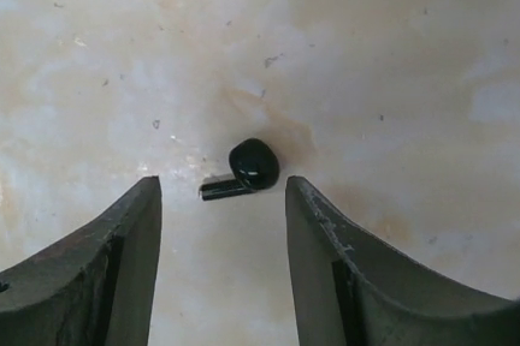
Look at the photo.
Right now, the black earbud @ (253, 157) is 1.1 inches from the gripper tips.
